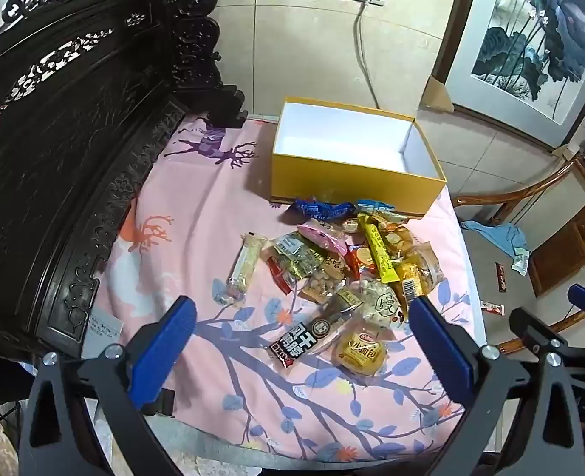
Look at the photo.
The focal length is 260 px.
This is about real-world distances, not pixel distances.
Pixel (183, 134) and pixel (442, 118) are 29.7 inches apart.
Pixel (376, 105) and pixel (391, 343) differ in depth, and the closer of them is pixel (391, 343).
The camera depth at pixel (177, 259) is 16.7 inches.
